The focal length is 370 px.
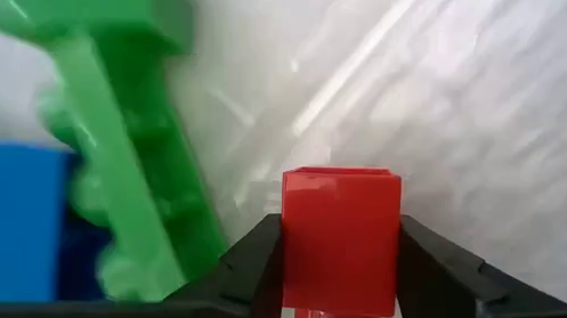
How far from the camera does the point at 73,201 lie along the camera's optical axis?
0.416ft

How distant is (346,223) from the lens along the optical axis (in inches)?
3.67

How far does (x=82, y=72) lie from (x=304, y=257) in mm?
91

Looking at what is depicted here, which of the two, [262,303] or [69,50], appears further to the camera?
[69,50]

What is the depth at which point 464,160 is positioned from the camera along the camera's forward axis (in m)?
0.129

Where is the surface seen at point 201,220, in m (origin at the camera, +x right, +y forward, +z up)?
(-0.029, 0.130, -0.022)

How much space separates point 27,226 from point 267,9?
0.115 meters

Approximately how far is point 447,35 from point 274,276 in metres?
0.104

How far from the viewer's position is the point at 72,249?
13.2 cm

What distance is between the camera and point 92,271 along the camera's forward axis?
14.2cm

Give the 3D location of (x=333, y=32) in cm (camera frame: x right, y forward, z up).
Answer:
(1.9, 13.9, 4.7)

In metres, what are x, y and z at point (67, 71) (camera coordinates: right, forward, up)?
(-0.070, 0.122, 0.028)

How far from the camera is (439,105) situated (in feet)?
0.430

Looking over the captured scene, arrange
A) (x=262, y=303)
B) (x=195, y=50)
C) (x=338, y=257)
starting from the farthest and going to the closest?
(x=195, y=50)
(x=338, y=257)
(x=262, y=303)

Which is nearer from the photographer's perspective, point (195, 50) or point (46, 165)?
point (46, 165)

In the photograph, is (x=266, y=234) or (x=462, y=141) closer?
(x=266, y=234)

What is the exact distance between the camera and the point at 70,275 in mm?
133

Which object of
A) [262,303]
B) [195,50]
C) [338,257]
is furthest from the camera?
[195,50]

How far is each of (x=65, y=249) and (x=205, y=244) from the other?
1.96 inches

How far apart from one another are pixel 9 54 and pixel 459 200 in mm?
198

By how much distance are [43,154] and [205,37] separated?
7.2 centimetres

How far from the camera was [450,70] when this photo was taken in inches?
5.13

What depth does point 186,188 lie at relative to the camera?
0.133 metres
